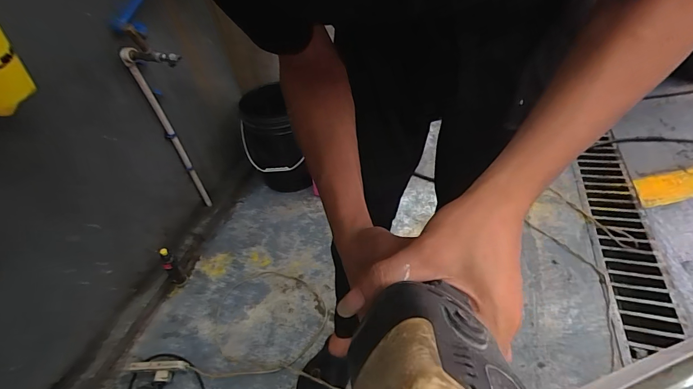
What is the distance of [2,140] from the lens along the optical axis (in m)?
0.77

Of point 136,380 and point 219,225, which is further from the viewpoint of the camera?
point 219,225

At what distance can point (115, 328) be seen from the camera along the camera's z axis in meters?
1.08

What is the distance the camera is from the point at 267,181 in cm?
155.8

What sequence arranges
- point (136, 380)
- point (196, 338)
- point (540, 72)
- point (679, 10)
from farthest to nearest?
point (196, 338), point (136, 380), point (540, 72), point (679, 10)

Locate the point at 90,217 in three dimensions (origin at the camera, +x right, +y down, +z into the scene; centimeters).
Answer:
(-71.5, 6.5, 100.8)

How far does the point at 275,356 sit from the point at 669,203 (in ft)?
4.88

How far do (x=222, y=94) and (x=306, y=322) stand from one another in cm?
92.6

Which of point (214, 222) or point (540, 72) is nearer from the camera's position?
point (540, 72)

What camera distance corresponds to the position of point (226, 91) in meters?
1.45

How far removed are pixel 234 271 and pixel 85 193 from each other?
0.50 meters

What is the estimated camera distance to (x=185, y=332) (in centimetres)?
113.8

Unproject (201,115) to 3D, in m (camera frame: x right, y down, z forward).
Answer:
(-0.524, -0.287, 1.304)

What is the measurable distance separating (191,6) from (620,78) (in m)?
1.43

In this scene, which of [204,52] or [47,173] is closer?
[47,173]

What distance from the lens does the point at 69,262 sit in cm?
87.9

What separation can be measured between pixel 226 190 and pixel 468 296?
134.2 centimetres

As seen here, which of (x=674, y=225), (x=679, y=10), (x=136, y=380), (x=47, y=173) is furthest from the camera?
(x=674, y=225)

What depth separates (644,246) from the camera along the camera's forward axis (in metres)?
1.18

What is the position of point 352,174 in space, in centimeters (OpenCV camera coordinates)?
(0.7, -2.2, 39.9)

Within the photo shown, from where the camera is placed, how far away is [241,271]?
49.51 inches

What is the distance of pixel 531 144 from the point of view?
0.26m

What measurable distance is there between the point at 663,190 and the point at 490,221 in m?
1.58
